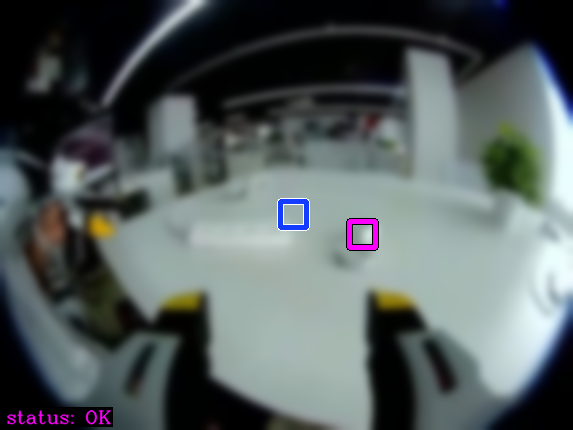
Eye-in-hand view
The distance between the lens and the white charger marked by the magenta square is 0.33 meters.
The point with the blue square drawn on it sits 0.50 meters from the camera.
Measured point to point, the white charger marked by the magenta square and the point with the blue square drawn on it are 0.22 meters apart.
